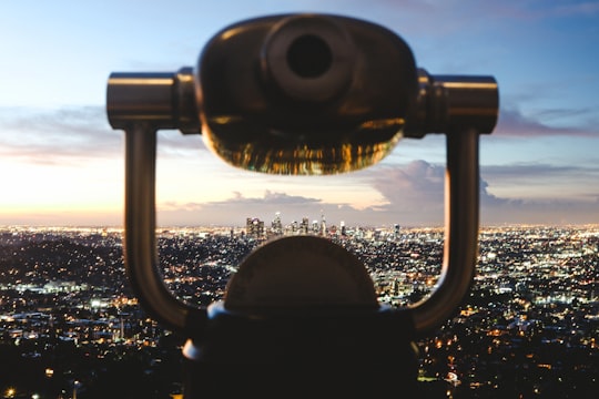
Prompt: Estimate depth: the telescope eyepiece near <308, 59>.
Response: 1.23 m

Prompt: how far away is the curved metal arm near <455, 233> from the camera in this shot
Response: 1.45 m

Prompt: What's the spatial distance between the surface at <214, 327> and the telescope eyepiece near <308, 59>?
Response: 0.31 m

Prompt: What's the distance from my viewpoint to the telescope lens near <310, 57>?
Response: 1.23 m

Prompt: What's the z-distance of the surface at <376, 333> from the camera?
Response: 1.28 m

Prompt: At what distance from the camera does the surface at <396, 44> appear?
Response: 1.27 m

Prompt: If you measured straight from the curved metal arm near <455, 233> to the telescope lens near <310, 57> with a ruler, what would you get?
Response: 0.34 m

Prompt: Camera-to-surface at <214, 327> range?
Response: 1.31 m

